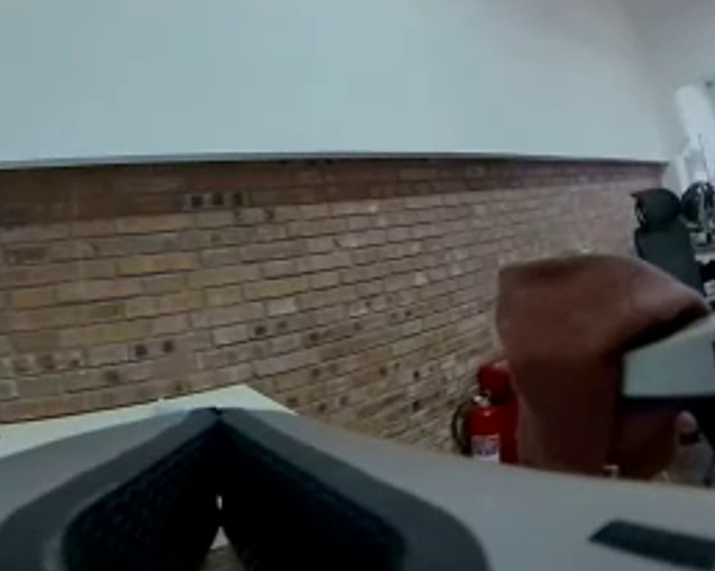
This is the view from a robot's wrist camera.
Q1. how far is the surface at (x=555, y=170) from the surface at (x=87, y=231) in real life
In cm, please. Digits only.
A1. 262.5

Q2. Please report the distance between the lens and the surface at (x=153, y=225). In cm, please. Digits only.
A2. 110.8

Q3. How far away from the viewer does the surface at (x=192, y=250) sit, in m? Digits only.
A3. 1.184

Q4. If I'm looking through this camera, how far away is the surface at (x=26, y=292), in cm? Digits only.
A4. 88.4

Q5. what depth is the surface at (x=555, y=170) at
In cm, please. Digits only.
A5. 261.1

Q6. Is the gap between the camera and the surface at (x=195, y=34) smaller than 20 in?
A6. Nope.

